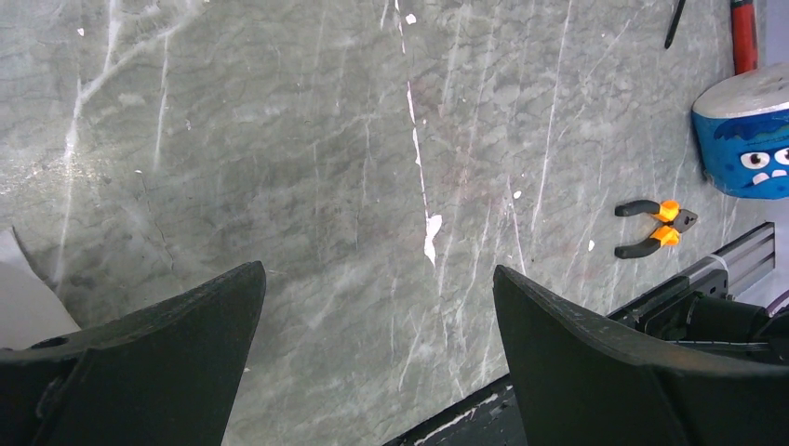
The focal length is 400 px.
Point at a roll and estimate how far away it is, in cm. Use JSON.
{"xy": [741, 109], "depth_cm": 38.6}
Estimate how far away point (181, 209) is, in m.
0.18
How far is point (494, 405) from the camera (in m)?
0.30
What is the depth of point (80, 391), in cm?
6.2
